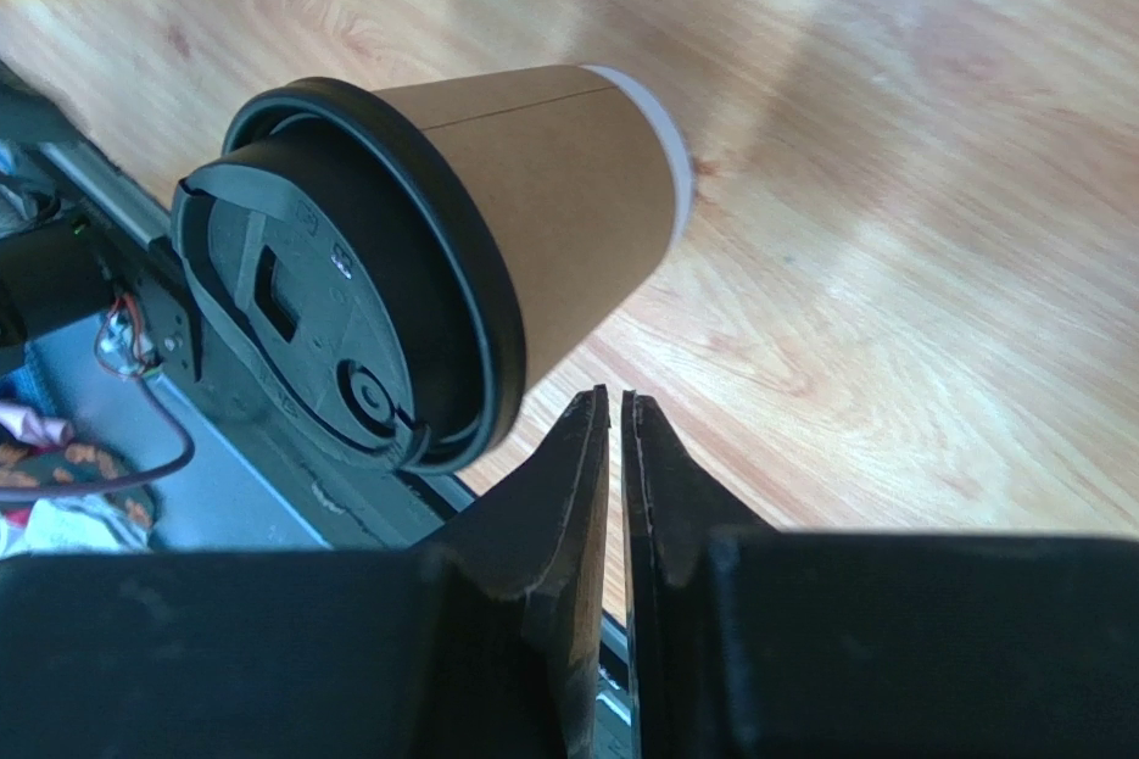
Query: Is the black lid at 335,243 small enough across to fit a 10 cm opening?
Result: yep
